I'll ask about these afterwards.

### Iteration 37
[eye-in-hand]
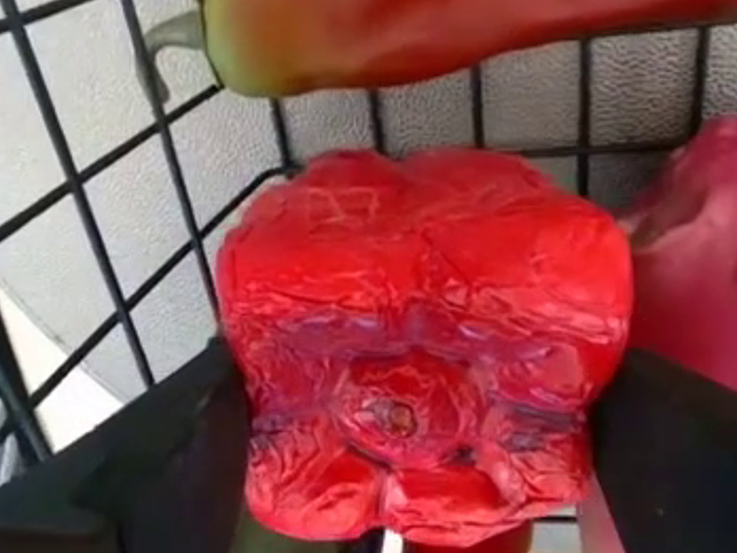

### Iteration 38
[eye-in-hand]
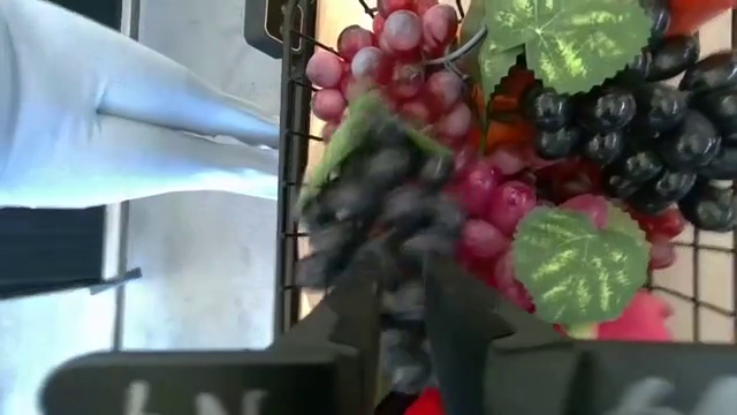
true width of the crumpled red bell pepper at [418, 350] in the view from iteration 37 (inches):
2.0
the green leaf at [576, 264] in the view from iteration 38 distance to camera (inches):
5.7
